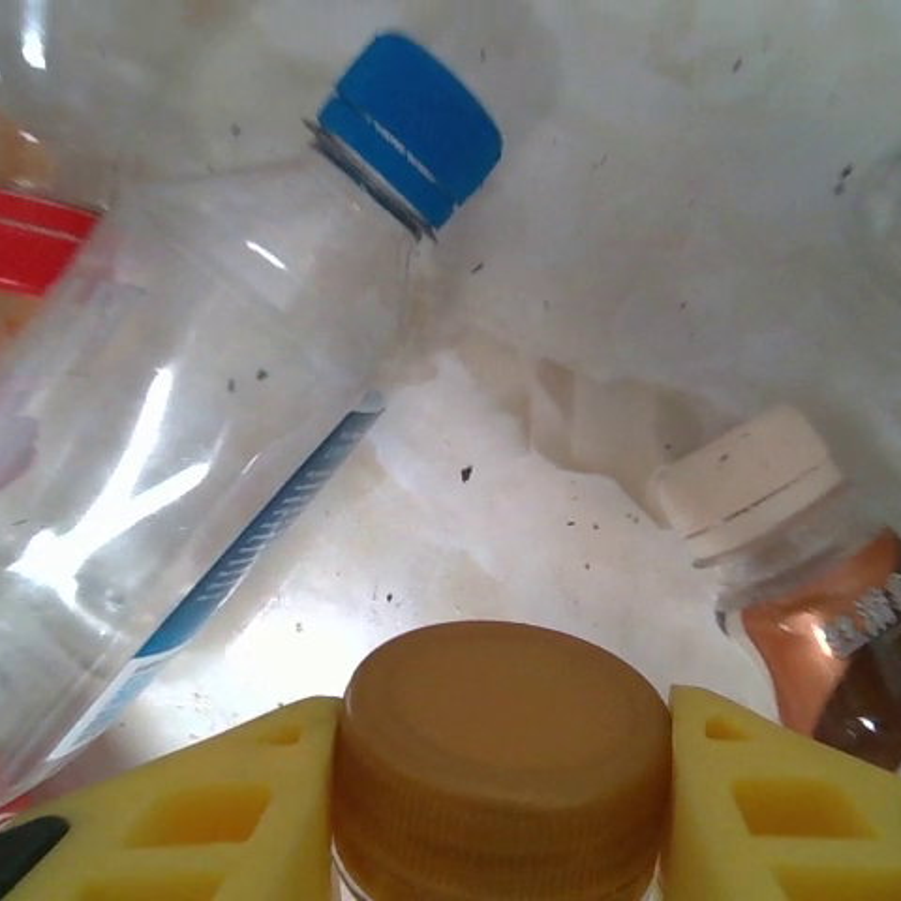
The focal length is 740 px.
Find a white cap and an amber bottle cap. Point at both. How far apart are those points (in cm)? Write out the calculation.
White cap: pixel (734, 488), depth ≈ 13.1 cm
Amber bottle cap: pixel (502, 770), depth ≈ 7.4 cm
Gap in the image plane ≈ 4.9 cm
Depth gap = 13.1 − 7.4 = 5.7 cm
Distance = √(gap in the image plane² + depth gap²) = √(4.9² + 5.7²) = 7.5 cm
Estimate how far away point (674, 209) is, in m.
0.157
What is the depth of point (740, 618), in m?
0.132
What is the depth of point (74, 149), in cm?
17.1
